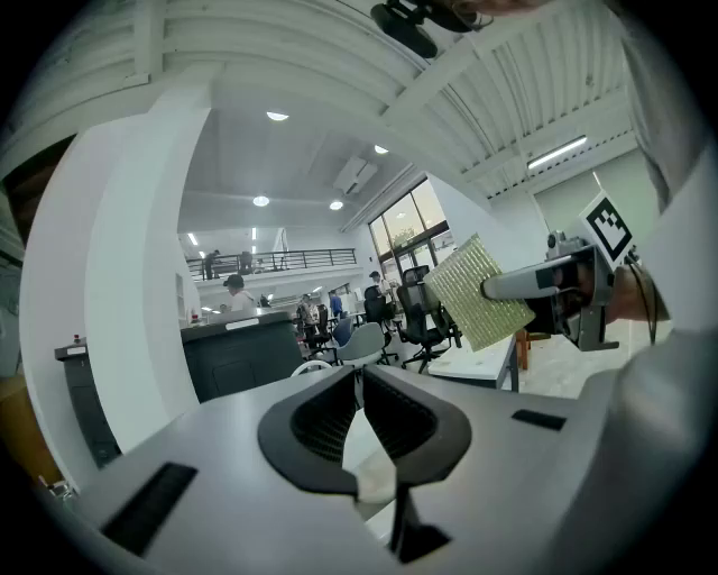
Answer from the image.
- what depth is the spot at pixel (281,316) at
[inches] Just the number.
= 28.3
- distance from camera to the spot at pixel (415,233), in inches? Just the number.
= 235.4
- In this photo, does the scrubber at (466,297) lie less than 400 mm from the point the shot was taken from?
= Yes
